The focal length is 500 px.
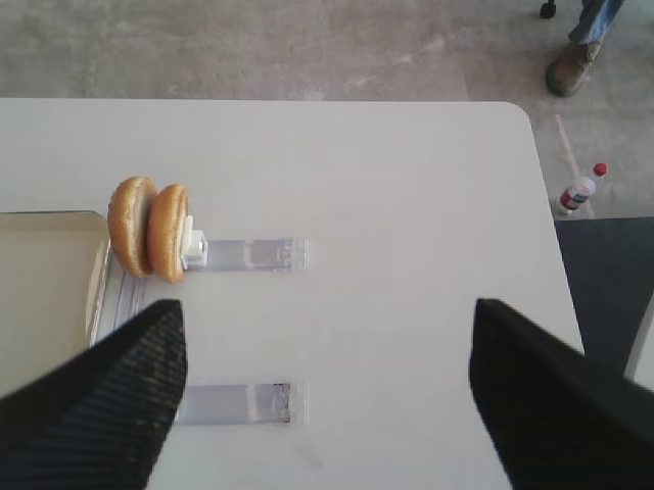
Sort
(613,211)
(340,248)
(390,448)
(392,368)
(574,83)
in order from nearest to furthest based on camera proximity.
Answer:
(390,448) < (392,368) < (340,248) < (613,211) < (574,83)

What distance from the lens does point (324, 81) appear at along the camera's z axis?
1668 mm

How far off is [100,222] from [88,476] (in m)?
0.493

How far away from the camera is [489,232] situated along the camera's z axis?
1.809 feet

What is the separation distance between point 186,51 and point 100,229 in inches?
52.56

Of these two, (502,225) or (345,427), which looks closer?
(345,427)

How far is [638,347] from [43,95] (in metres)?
1.720

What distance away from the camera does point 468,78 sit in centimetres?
170.1

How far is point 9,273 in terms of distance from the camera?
0.515 m

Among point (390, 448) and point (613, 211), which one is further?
point (613, 211)

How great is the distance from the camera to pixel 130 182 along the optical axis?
0.450m

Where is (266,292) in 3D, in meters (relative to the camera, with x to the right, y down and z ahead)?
(-0.066, 0.066, 0.515)

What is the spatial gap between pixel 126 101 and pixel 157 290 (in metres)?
0.253

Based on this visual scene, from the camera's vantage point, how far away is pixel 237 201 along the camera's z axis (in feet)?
1.840

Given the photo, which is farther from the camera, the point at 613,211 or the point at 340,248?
the point at 613,211

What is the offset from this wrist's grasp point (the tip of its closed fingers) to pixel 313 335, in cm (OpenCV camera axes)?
(-1.6, 8.2, 37.5)

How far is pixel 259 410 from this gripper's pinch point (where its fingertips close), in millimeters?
378

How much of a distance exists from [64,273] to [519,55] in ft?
5.511

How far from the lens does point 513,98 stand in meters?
1.673

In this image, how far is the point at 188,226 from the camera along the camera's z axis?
482 mm

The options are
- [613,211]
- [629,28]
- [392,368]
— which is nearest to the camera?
[392,368]

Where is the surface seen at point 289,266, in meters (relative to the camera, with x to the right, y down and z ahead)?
(-0.043, 0.041, 0.527)

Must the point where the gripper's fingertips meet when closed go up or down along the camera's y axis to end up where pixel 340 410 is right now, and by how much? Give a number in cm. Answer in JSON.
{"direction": "down", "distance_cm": 14.5}

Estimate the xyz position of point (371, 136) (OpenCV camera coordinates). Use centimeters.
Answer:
(5.0, -11.2, 60.4)

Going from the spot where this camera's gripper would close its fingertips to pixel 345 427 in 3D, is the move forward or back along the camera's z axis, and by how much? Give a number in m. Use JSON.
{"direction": "forward", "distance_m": 0.339}

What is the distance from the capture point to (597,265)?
1.326 meters

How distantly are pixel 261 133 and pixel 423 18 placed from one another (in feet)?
4.692
